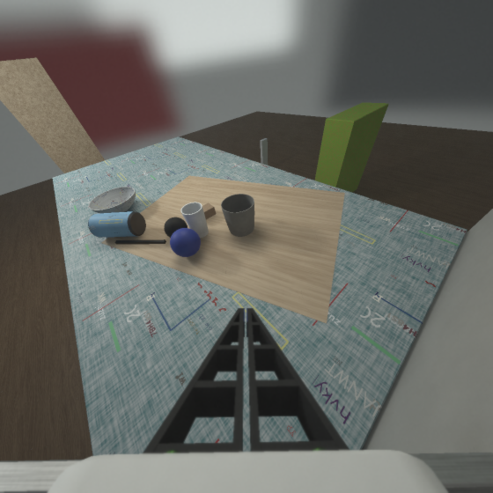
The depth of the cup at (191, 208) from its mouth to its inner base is 7 centimeters.
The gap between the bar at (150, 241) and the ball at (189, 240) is 6 centimeters.
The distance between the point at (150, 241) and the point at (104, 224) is 12 centimeters.
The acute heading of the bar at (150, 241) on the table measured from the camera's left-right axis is 5 degrees.
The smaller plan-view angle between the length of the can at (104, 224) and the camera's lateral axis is 4 degrees.
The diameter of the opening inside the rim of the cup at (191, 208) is 5 centimeters.
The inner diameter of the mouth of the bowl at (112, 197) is 13 centimeters.
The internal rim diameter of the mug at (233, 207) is 8 centimeters.
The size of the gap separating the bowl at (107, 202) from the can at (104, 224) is 3 centimeters.
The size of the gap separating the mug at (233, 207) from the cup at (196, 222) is 5 centimeters.
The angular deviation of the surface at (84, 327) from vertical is 90 degrees.
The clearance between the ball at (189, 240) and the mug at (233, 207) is 7 centimeters.
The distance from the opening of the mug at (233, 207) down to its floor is 7 centimeters.
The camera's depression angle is 46 degrees.
